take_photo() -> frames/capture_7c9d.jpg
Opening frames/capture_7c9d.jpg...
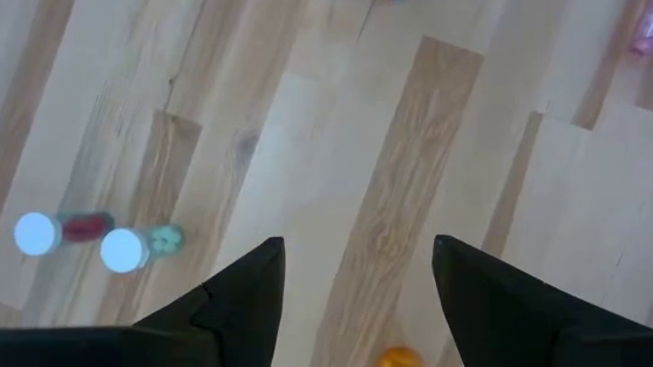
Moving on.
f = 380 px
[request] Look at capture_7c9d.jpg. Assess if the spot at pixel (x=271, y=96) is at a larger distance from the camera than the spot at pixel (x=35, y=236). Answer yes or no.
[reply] Yes
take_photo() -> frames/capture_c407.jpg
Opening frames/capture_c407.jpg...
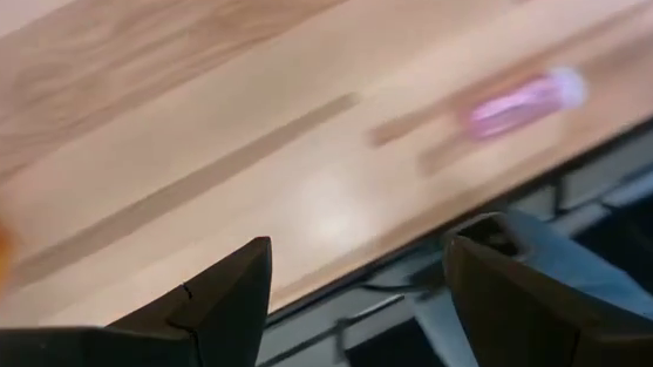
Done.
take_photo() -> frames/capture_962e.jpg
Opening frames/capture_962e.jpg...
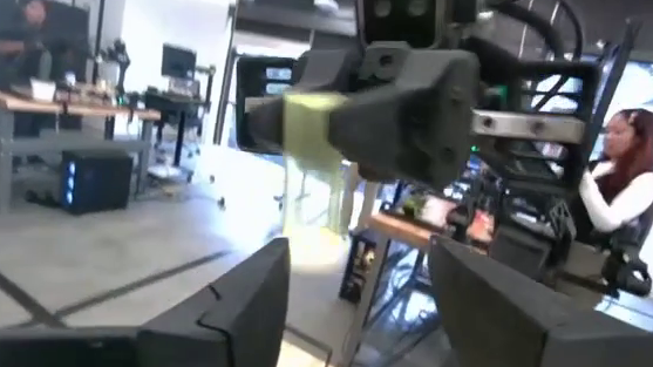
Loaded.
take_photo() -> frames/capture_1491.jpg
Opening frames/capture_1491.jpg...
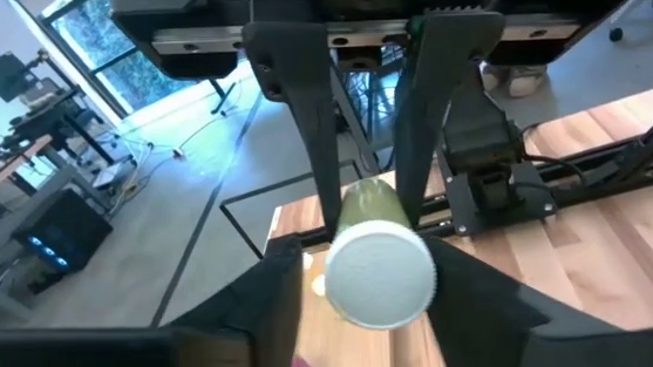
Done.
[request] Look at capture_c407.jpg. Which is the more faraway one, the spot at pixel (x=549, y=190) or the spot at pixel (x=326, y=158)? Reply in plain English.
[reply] Of the two, the spot at pixel (x=549, y=190) and the spot at pixel (x=326, y=158), the farther is the spot at pixel (x=549, y=190).
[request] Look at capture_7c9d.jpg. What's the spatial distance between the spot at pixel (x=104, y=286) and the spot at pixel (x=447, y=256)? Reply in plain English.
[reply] The real-world distance between the spot at pixel (x=104, y=286) and the spot at pixel (x=447, y=256) is approximately 11.2 inches.
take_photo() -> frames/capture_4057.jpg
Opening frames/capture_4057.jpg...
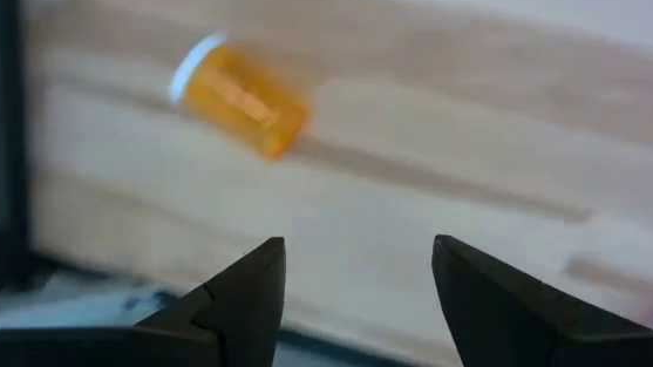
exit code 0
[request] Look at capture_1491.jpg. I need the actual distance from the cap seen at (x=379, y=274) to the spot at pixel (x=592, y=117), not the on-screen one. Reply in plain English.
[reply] The distance of the cap seen at (x=379, y=274) from the spot at pixel (x=592, y=117) is about 25.7 inches.
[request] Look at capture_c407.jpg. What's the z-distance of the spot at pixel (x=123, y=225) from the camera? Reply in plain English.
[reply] The distance between the lens and the spot at pixel (x=123, y=225) is 8.1 inches.
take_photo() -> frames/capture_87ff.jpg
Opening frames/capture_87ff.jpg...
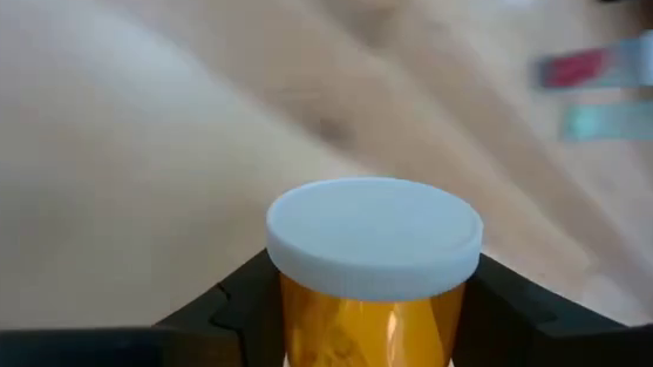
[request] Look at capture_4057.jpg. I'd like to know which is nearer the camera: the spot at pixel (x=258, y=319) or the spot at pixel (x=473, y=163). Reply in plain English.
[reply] Comparing the spot at pixel (x=258, y=319) and the spot at pixel (x=473, y=163), the smaller distance from the camera belongs to the spot at pixel (x=258, y=319).
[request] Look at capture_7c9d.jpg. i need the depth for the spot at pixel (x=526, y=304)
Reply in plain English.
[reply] The spot at pixel (x=526, y=304) is at a depth of 2.6 inches.
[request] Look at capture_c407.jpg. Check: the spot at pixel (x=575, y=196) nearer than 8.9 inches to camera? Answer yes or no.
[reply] No
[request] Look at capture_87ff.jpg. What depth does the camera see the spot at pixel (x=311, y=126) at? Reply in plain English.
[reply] Seen from the camera, the spot at pixel (x=311, y=126) lies at a depth of 5.6 inches.
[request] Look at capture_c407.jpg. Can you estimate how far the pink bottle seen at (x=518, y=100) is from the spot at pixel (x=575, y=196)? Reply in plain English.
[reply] As the crow flies, the spot at pixel (x=575, y=196) to the pink bottle seen at (x=518, y=100) is 5.8 inches.
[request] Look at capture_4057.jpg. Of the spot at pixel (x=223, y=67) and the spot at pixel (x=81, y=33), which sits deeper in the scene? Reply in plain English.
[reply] Seen from the camera, of the spot at pixel (x=223, y=67) and the spot at pixel (x=81, y=33) the further one is the spot at pixel (x=81, y=33).
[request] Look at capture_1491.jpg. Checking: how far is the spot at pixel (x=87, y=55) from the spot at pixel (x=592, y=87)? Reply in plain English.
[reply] The spot at pixel (x=87, y=55) and the spot at pixel (x=592, y=87) sit about 192.5 inches from each other.
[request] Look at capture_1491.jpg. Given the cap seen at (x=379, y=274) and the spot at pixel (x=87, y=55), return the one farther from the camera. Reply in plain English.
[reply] Between the cap seen at (x=379, y=274) and the spot at pixel (x=87, y=55), the more distant from the lens is the spot at pixel (x=87, y=55).
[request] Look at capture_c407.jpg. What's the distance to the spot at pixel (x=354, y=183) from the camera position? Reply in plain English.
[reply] In camera coordinates, the spot at pixel (x=354, y=183) has a depth of 9.5 inches.
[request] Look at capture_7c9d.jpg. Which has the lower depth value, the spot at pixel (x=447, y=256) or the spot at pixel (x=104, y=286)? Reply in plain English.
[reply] In the comparison between the spot at pixel (x=447, y=256) and the spot at pixel (x=104, y=286), the closer to the camera is the spot at pixel (x=447, y=256).
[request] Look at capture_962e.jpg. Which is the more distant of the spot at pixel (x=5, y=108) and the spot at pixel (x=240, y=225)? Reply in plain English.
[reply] Of the spot at pixel (x=5, y=108) and the spot at pixel (x=240, y=225), the more remote from the camera is the spot at pixel (x=240, y=225).
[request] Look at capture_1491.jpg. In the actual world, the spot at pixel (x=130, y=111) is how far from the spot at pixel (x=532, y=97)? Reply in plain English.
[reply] A straight line from the spot at pixel (x=130, y=111) to the spot at pixel (x=532, y=97) would be 174.2 inches long.
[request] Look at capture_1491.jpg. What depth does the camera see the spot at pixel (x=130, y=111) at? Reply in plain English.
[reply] Measured from the camera, the spot at pixel (x=130, y=111) is 183.9 inches away.
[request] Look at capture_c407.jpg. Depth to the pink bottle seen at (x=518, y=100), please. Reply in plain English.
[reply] The distance between the camera and the pink bottle seen at (x=518, y=100) comes out to 9.2 inches.
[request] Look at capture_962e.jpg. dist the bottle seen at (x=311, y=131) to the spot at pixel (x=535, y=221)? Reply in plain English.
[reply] The distance from the bottle seen at (x=311, y=131) to the spot at pixel (x=535, y=221) is 18.2 inches.
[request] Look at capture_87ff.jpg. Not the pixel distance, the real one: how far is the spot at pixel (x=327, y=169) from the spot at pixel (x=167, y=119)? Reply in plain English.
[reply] distance from the spot at pixel (x=327, y=169) to the spot at pixel (x=167, y=119) is roughly 2.4 inches
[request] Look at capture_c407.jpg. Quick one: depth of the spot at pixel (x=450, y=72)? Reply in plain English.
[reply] From the lens, the spot at pixel (x=450, y=72) is about 8.4 inches away.
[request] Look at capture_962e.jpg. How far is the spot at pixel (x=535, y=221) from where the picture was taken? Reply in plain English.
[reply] The spot at pixel (x=535, y=221) is at a depth of 19.4 inches.
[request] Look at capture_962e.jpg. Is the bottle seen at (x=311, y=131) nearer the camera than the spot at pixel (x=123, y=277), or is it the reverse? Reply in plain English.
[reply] Between the bottle seen at (x=311, y=131) and the spot at pixel (x=123, y=277), the lens is nearest to the bottle seen at (x=311, y=131).
